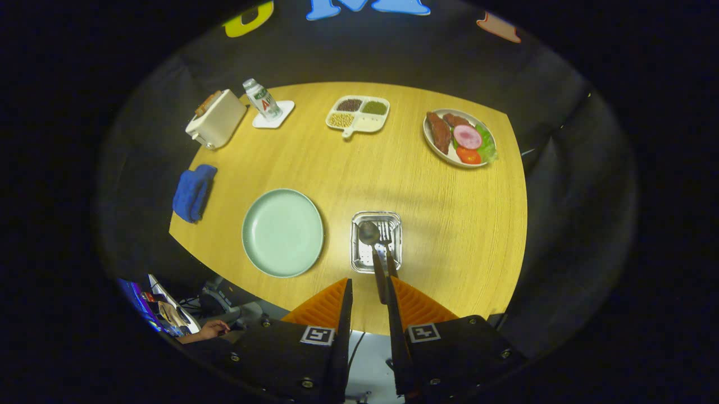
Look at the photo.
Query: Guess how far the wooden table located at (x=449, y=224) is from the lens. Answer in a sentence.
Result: The camera is separated from the wooden table located at (x=449, y=224) by 337 millimetres.
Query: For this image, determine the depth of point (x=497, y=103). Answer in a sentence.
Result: Along the camera's viewing axis, point (x=497, y=103) is 387 millimetres out.
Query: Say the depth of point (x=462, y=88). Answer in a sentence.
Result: The camera is separated from point (x=462, y=88) by 395 millimetres.
